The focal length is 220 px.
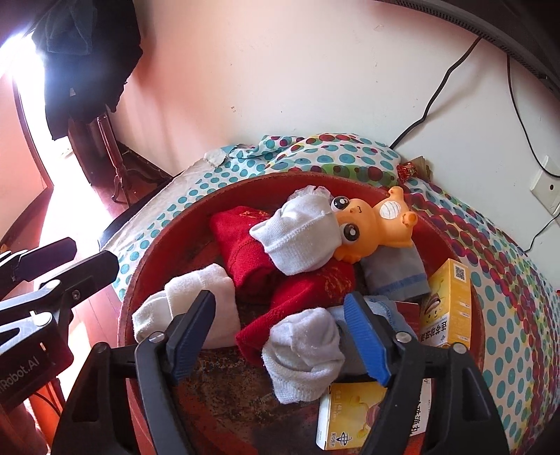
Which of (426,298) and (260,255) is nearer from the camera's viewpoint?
(260,255)

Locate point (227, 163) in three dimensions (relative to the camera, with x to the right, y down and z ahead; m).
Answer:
(-0.143, -0.205, 0.563)

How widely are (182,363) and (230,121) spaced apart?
647 millimetres

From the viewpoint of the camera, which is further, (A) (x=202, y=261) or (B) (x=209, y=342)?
(A) (x=202, y=261)

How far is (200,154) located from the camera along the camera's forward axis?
781mm

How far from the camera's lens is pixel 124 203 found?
1134mm

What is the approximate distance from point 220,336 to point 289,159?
0.255 m

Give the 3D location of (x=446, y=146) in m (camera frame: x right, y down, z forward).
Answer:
(0.294, -0.161, 0.268)

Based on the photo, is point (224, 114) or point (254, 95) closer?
point (254, 95)

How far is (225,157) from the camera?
1.828ft

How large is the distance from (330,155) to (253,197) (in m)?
0.149

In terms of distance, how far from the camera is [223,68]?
0.442m

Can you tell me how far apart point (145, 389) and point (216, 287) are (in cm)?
10.1

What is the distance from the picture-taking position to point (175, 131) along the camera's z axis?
801 millimetres

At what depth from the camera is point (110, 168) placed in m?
1.430

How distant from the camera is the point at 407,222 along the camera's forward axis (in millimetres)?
139

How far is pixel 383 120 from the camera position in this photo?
320 mm
